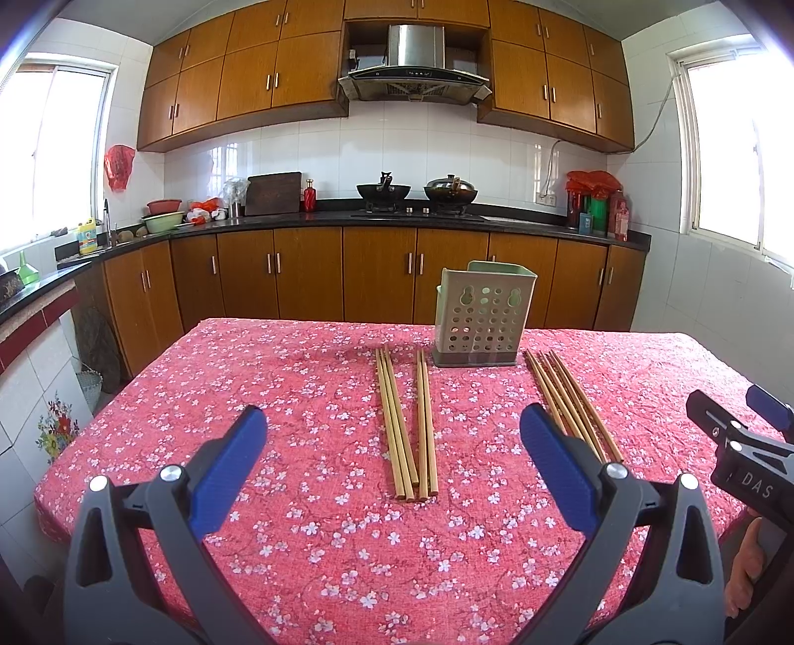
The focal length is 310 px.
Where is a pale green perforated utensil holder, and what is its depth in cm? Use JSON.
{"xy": [482, 317], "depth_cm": 41.6}
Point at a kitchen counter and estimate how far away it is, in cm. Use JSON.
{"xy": [397, 218], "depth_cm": 155.2}
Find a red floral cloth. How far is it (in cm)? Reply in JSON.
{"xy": [307, 496], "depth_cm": 22.6}
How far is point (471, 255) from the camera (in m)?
1.568
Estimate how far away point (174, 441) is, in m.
0.253
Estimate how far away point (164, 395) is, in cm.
32.0
